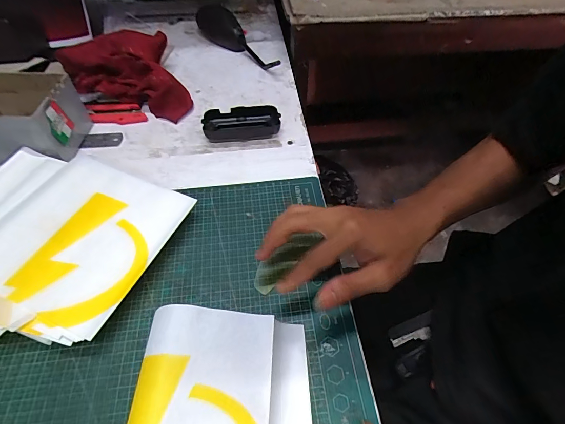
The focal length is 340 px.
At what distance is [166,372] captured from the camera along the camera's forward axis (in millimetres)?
248

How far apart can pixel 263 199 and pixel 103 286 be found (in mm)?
203

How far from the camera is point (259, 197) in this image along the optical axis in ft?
1.427

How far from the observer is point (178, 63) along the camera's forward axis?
2.218 feet

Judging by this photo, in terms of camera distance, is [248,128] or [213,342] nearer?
[213,342]

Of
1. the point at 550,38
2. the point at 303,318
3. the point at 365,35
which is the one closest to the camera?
the point at 303,318

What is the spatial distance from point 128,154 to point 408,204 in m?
0.395

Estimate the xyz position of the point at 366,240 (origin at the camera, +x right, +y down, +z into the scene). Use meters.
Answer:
(0.073, 0.025, 0.293)

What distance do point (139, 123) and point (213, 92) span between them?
140 mm

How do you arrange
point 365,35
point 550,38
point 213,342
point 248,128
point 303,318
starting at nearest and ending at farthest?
point 213,342 < point 303,318 < point 248,128 < point 365,35 < point 550,38

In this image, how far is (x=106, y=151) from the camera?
19.90 inches

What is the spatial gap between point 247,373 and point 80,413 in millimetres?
154

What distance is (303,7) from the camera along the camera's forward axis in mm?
580

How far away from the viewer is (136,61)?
1.739ft

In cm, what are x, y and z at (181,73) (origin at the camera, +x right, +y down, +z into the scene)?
(-19.4, -26.5, 64.7)

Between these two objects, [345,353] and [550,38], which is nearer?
[345,353]

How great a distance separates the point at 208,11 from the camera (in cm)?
76.4

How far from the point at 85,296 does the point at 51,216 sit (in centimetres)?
12.2

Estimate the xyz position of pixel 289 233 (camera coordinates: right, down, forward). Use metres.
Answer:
(0.007, 0.020, 0.317)

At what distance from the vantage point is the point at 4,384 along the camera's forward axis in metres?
0.305

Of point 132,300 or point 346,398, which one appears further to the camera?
point 132,300

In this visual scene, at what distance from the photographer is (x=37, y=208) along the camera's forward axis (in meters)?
0.393

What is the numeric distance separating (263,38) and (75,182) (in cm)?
50.7
